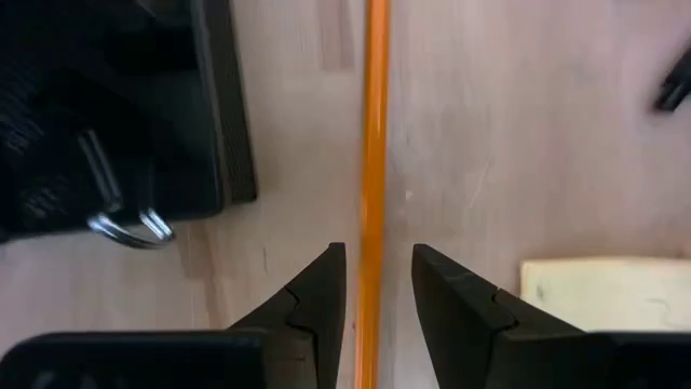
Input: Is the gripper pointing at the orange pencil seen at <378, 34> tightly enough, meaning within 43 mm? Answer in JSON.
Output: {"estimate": false}
